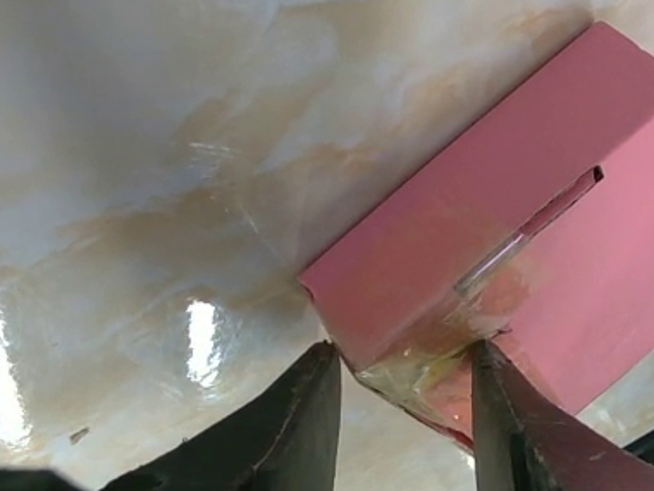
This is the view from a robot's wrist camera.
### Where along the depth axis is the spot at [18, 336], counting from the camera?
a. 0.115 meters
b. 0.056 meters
a

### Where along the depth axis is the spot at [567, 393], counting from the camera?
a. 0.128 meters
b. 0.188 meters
b

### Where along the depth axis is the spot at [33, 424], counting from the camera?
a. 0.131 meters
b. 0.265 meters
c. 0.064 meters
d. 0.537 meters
a

